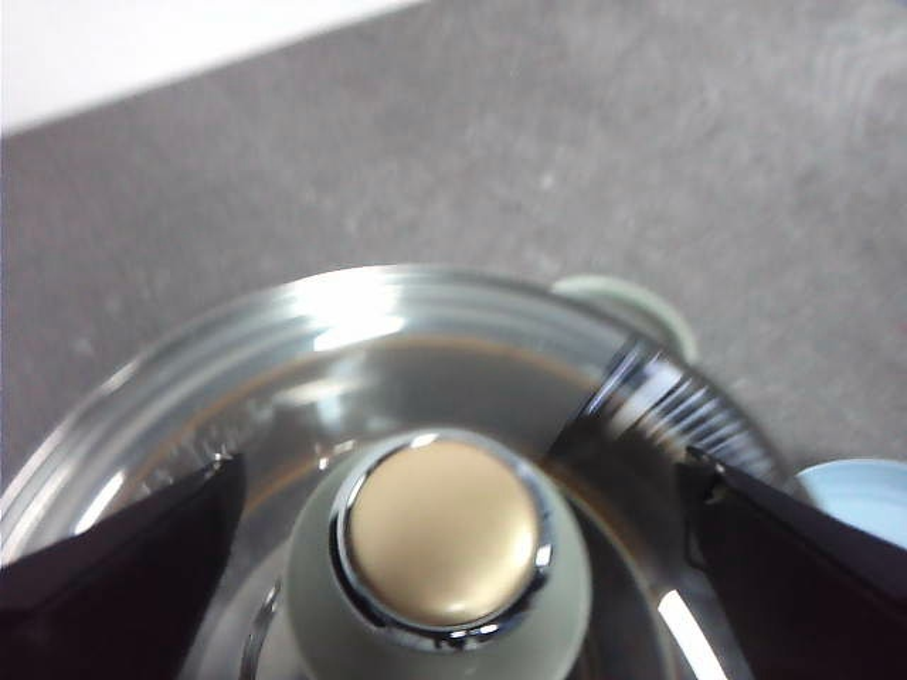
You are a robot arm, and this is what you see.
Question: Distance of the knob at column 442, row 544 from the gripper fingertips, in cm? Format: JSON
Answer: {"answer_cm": 1.6}

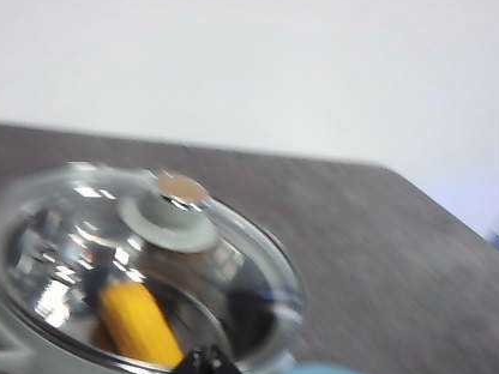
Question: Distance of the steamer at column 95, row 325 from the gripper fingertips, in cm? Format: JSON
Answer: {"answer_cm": 32.3}

